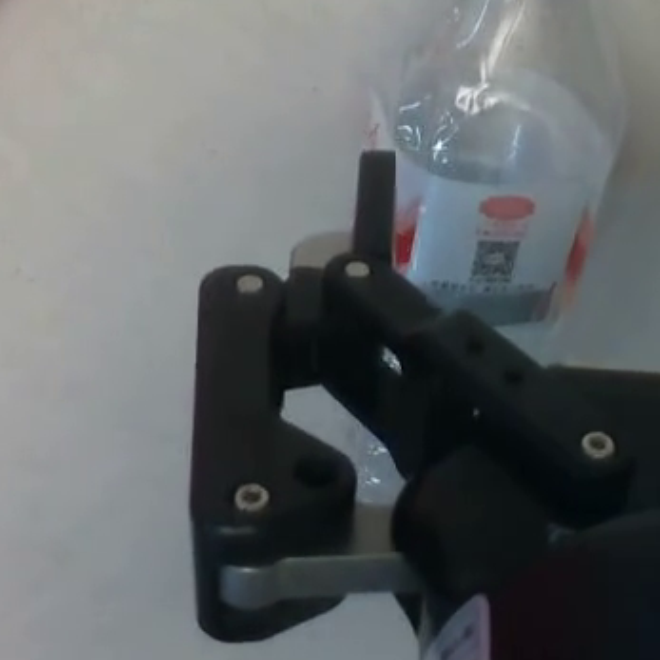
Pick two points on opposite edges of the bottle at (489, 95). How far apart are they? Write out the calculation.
Actual size ≈ 5.9 cm
Edge pixels: (396, 67), (622, 135)
Apparent size = sqrt((622 - 396)^2 + (135 - 67)^2) = 236 px
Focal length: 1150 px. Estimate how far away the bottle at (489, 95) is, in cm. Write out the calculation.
Depth = focal length * actual size / apparent size = 1150 * 5.9 / 236 = 28.8 cm
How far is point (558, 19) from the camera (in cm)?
27.0
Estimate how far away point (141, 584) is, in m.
0.483
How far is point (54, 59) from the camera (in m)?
0.322
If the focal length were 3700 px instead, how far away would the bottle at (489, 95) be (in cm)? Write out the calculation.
Depth = focal length * actual size / apparent size = 3700 * 5.9 / 236 = 92.5 cm
